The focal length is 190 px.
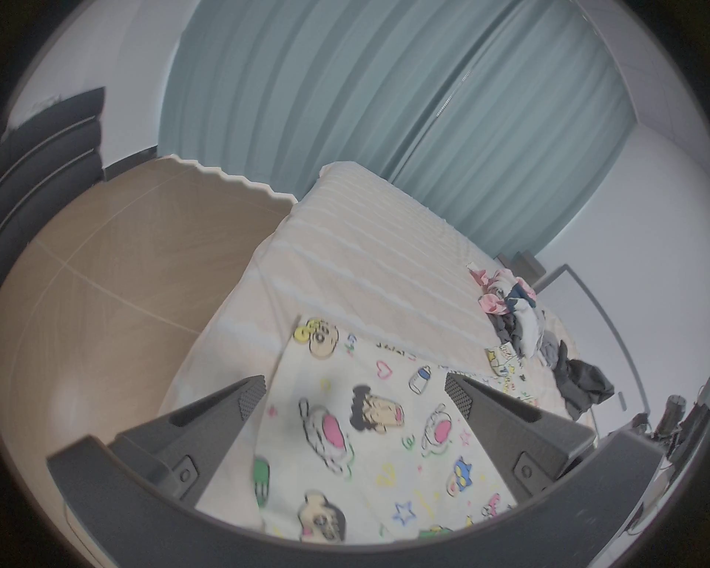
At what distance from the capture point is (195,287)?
1.788 ft

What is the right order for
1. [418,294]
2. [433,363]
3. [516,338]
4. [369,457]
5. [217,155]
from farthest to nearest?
1. [217,155]
2. [516,338]
3. [418,294]
4. [433,363]
5. [369,457]

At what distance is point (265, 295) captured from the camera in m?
0.21

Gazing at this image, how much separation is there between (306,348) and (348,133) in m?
1.19

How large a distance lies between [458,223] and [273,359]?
5.042ft

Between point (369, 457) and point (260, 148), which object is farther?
point (260, 148)

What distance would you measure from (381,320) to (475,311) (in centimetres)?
33.0

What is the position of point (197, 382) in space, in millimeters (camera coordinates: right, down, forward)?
(-135, 84, 125)

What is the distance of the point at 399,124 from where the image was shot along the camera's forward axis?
0.88 meters

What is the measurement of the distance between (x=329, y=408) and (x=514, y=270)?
2052 mm

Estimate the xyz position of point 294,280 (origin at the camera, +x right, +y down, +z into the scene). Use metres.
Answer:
(-0.075, -0.004, 0.236)

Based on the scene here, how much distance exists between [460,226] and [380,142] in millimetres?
850

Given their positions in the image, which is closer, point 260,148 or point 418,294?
point 418,294

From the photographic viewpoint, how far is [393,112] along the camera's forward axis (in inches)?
32.79

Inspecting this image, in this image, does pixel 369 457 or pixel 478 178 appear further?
pixel 478 178

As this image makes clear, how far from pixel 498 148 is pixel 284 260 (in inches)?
57.63

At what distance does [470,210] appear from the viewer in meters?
1.23

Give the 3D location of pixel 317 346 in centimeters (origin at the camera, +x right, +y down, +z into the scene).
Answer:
(-3.5, 5.9, 17.6)

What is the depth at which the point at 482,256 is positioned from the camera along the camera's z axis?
98.7 centimetres

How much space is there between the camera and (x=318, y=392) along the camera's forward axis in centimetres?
15.0

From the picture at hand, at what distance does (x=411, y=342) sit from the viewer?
260mm

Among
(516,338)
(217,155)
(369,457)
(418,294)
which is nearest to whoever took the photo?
(369,457)

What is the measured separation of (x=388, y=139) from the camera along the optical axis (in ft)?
3.10
